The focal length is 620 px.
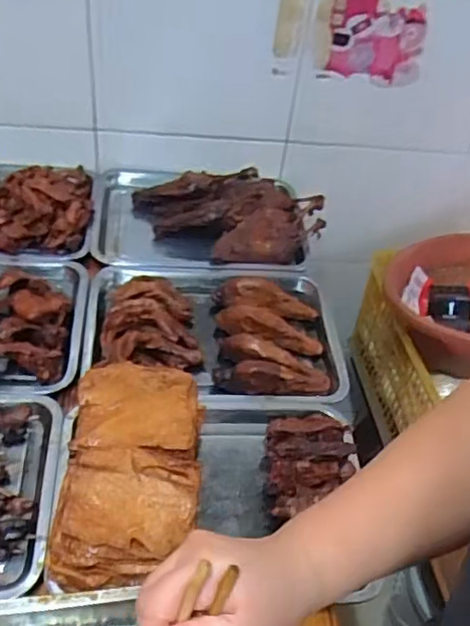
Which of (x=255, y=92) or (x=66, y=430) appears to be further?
(x=255, y=92)

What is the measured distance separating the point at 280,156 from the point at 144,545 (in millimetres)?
836

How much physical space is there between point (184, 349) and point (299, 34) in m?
0.502

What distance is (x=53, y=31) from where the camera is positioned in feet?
2.879

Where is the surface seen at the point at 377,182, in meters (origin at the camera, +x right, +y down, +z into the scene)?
(0.263, -0.236, 1.216)

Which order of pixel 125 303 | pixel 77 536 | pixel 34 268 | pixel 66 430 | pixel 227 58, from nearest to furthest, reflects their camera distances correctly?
pixel 77 536, pixel 66 430, pixel 125 303, pixel 34 268, pixel 227 58

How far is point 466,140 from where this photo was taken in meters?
1.156

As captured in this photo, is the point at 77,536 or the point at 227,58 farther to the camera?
the point at 227,58

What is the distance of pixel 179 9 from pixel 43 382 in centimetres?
54.8

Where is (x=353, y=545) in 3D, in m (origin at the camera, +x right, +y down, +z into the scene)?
(0.074, 0.146, 0.377)

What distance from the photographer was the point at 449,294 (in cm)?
127.5

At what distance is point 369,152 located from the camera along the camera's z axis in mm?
1169

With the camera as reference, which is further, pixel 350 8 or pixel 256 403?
pixel 350 8

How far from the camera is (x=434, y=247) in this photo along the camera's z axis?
1.221 meters

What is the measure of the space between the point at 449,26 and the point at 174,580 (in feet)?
2.993

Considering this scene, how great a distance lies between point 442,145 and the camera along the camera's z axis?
3.815ft

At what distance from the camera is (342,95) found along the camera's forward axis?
1.092 meters

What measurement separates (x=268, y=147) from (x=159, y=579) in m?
0.949

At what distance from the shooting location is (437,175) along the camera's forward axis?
1.202 m

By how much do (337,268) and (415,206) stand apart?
186 millimetres

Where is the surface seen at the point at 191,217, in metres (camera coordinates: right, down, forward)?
(-0.070, -0.144, 1.004)

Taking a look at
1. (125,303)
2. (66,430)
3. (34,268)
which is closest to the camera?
(66,430)

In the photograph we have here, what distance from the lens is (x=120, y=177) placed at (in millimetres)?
1100
